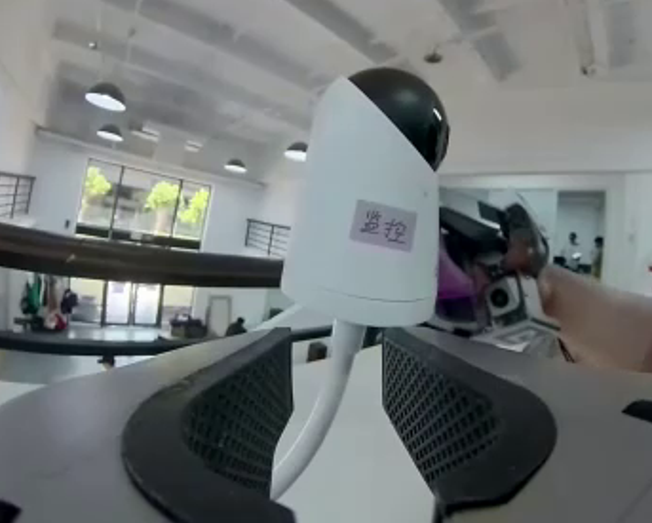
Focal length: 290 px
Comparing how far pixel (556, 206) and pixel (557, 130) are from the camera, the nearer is pixel (557, 130).
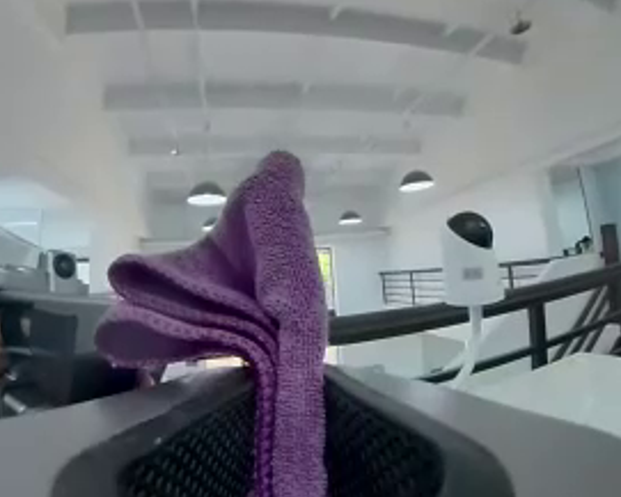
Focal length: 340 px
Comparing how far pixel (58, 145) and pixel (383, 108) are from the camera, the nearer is pixel (58, 145).
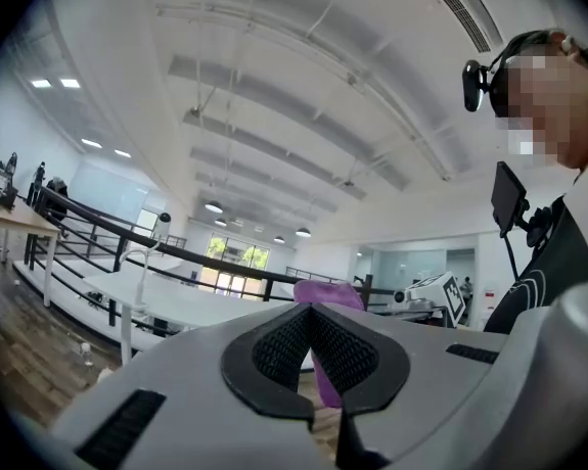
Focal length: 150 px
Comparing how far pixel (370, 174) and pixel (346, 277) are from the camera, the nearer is pixel (370, 174).
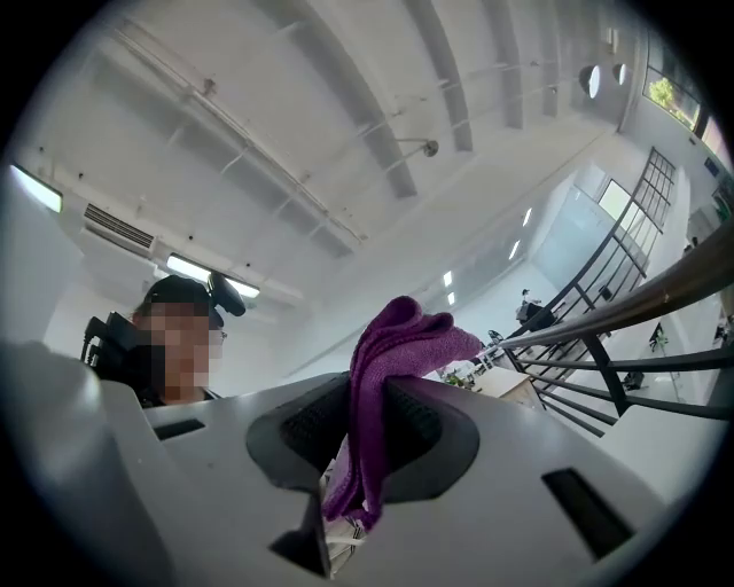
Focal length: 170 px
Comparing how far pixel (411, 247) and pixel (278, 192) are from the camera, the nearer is pixel (278, 192).
